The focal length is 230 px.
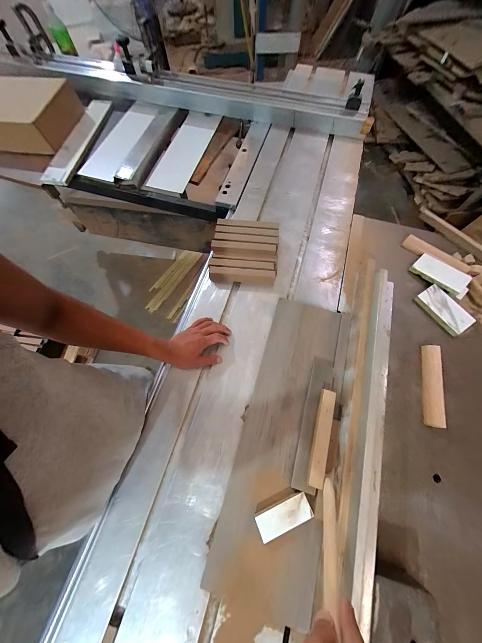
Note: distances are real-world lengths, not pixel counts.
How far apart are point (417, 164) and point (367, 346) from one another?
192.3 cm

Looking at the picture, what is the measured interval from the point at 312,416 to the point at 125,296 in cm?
156.0

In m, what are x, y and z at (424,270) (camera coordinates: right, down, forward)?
(0.490, -0.137, 0.603)

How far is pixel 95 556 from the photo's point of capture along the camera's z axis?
1.332ft

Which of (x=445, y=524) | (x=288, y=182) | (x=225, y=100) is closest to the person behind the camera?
(x=445, y=524)

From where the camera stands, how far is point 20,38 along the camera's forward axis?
947 millimetres

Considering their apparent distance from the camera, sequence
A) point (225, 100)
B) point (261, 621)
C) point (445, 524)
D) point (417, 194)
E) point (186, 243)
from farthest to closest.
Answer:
point (417, 194), point (186, 243), point (225, 100), point (445, 524), point (261, 621)

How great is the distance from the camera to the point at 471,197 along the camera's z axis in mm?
1343

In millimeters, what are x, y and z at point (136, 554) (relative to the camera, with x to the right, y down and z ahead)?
(-193, 429, 415)

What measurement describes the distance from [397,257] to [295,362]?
17.46 inches

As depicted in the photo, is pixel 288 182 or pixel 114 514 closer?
pixel 114 514

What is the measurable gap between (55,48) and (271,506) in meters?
1.880

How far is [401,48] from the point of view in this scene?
4.918 ft

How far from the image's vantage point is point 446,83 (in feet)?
4.295

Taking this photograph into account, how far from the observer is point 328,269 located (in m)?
0.626

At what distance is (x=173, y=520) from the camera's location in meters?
0.426

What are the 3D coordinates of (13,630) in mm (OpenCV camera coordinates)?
(-966, 1313, 958)

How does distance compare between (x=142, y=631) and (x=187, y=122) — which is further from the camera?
(x=187, y=122)

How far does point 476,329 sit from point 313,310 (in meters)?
0.403

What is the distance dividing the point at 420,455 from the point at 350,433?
0.605 feet

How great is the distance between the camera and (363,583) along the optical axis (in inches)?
13.29

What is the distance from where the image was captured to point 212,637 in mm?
370

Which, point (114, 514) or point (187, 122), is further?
point (187, 122)
